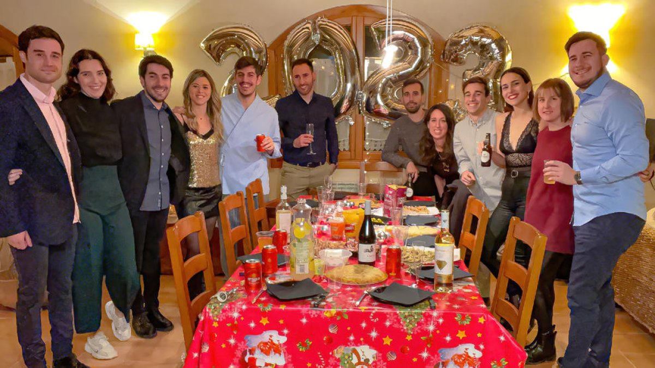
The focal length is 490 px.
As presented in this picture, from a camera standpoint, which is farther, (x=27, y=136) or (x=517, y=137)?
(x=517, y=137)

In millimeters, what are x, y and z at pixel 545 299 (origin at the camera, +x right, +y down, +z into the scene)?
(1134, 602, 2529)

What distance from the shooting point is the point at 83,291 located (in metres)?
2.71

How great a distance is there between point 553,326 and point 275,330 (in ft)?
6.07

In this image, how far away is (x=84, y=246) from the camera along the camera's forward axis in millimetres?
2662

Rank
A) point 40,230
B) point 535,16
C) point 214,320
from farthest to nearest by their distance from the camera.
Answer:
1. point 535,16
2. point 40,230
3. point 214,320

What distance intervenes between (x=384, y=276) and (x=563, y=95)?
1479 millimetres

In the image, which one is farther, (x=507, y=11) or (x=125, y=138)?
(x=507, y=11)

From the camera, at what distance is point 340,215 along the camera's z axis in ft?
8.71

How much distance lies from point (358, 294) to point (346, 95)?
10.9ft

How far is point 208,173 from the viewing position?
3137 millimetres

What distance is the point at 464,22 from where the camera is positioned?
478cm

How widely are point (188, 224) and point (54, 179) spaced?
849 mm

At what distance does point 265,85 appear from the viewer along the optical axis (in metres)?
5.04

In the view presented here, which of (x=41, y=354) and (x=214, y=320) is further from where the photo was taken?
(x=41, y=354)

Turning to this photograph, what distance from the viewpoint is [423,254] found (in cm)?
192

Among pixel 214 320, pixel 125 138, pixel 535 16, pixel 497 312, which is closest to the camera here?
pixel 214 320

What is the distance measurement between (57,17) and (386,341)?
5063 mm

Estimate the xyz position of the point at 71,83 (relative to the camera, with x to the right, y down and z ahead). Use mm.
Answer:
(-1351, -529, 2562)

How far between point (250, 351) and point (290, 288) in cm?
23

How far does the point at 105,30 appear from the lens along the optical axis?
5039 mm

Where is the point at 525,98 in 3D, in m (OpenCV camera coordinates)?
(1.23, -0.53, 3.02)

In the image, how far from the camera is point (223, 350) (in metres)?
1.48
